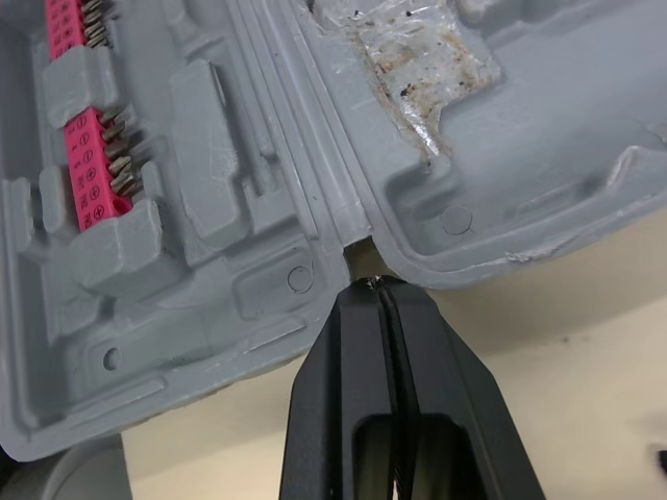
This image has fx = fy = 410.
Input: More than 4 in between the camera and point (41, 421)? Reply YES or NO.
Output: YES
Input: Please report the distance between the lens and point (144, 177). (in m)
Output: Looks like 0.151 m.
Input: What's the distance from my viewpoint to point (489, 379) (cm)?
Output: I'd say 6.5 cm.
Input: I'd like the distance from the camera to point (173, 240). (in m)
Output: Close to 0.137 m.
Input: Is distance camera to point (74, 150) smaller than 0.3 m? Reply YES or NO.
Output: YES
